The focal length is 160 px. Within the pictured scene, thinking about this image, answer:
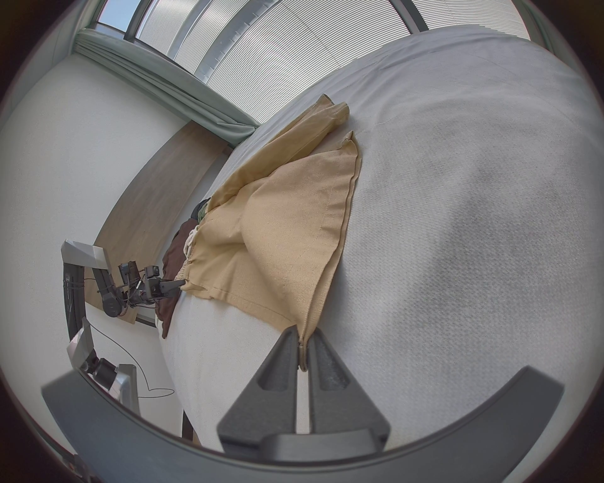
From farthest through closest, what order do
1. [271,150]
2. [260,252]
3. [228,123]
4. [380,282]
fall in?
[228,123]
[271,150]
[260,252]
[380,282]

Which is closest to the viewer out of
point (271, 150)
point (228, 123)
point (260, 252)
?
point (260, 252)

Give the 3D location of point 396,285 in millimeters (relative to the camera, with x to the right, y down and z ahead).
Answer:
(53, 24, 82)

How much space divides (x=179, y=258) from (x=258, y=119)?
1222 millimetres

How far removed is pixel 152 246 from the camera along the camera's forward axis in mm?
750

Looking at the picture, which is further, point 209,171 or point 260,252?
point 209,171

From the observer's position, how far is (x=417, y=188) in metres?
0.10

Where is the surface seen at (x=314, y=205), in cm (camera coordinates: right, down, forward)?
(1.2, -3.3, 14.5)

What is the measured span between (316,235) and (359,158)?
0.09 metres

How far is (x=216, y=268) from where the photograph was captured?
0.774ft

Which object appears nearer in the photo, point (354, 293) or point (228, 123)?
point (354, 293)

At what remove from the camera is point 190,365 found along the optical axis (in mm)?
197

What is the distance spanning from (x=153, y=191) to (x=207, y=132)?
2.245 ft

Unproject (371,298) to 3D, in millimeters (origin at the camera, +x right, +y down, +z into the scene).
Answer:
(41, 33, 88)

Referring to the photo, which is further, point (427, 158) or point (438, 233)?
point (427, 158)

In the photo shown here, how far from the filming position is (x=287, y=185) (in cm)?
17.7

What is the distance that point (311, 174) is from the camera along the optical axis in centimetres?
16.6

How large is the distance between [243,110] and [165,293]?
1355mm

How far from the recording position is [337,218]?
0.420ft

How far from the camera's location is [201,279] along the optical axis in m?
0.26

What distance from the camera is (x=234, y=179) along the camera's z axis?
0.885 ft

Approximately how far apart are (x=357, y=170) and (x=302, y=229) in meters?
0.07
